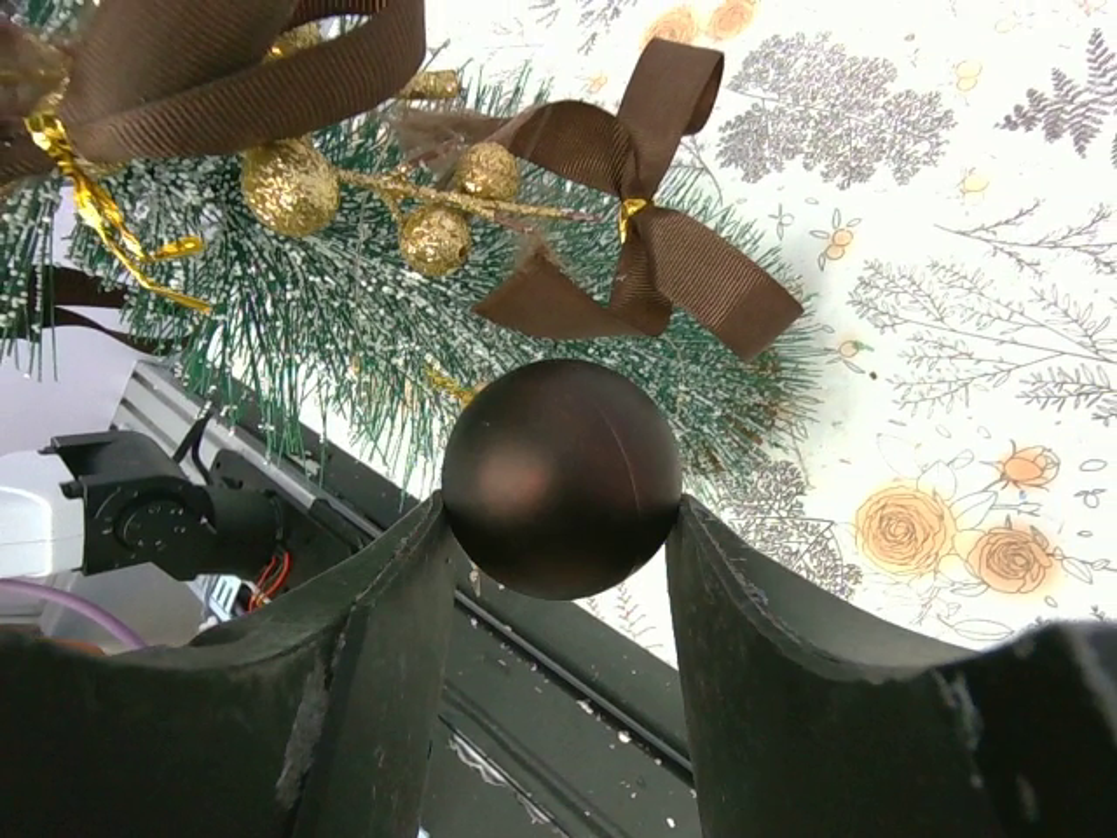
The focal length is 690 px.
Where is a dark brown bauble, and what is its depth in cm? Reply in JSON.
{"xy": [561, 470], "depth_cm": 12.3}
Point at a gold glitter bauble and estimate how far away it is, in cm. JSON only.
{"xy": [288, 184], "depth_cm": 10.5}
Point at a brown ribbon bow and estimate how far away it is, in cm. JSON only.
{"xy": [676, 262], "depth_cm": 16.9}
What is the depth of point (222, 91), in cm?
8.9
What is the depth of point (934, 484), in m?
0.298
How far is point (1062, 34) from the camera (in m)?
0.307
